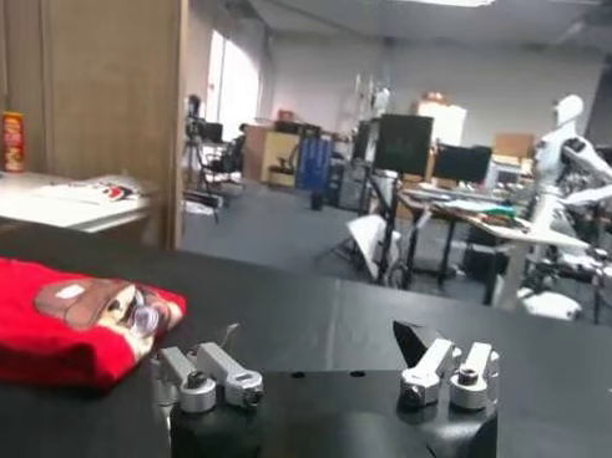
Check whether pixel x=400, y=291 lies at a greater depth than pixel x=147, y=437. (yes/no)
Yes
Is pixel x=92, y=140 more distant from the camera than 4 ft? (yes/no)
Yes
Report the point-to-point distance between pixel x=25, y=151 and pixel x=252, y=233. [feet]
Approx. 9.0 ft
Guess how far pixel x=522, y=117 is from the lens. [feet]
Approx. 21.0 ft
